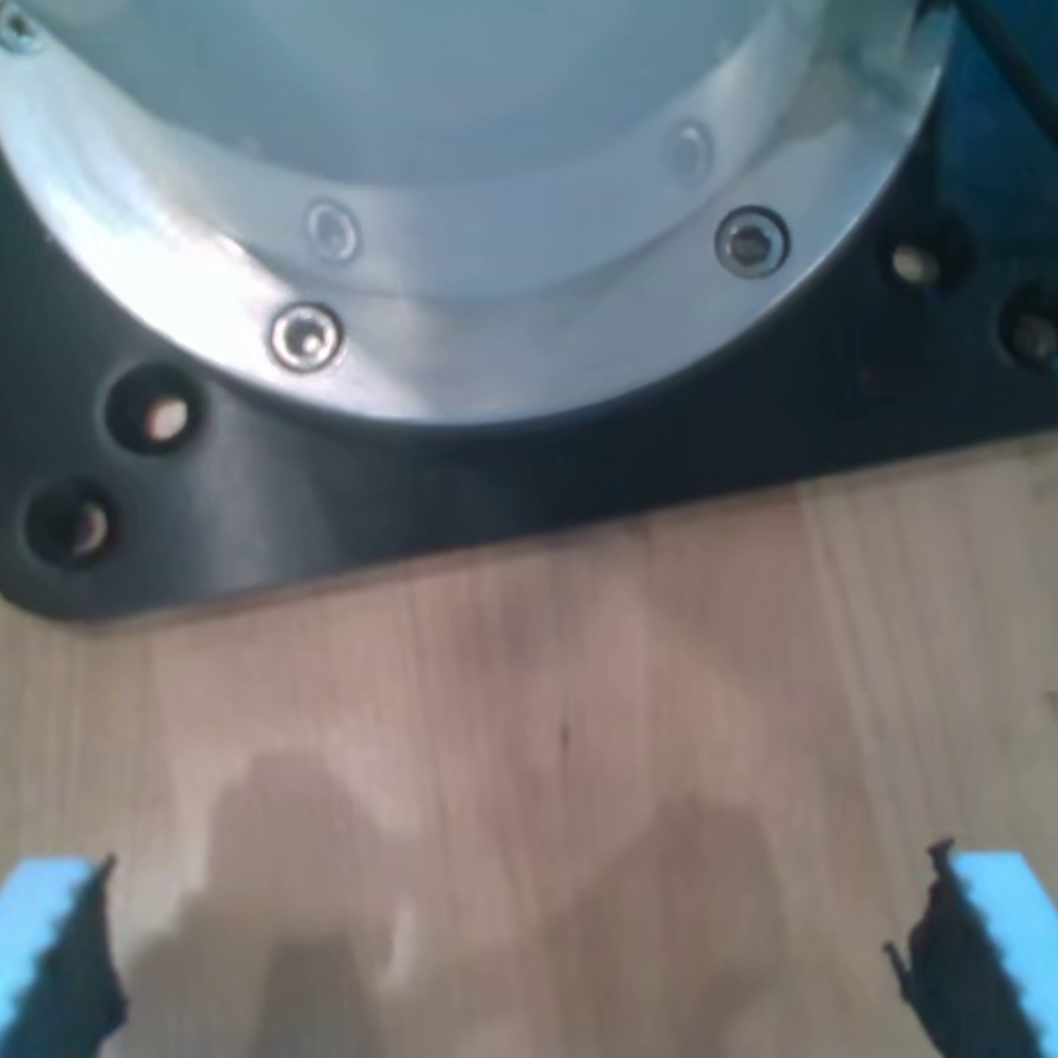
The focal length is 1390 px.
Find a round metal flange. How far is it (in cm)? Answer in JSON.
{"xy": [594, 289], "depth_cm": 13.7}
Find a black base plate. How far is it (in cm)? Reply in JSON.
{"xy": [878, 369], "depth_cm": 17.1}
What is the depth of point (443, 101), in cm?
9.3
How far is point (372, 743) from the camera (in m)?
0.174
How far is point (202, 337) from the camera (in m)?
0.162
